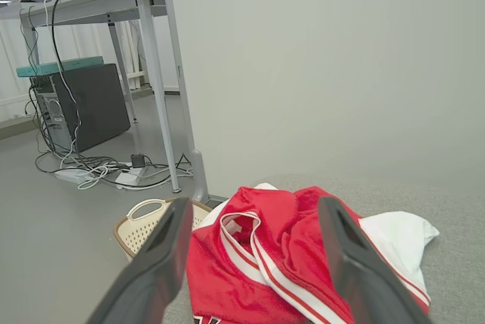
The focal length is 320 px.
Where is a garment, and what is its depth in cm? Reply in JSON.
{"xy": [261, 287], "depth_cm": 25.8}
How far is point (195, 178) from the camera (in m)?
1.05
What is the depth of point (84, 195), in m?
1.31
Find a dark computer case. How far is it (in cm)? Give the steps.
Position in the image: (92, 81)
Edges: (43, 118), (124, 97)
Apparent size = sqrt((124 - 43)^2 + (118 - 97)^2) = 84 px
Real size ≈ 48.2 cm
Depth = focal length * real size / apparent size = 320 * 48.2 / 84 = 183.6 cm
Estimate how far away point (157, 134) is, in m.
2.00
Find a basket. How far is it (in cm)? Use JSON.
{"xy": [132, 229], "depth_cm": 84.6}
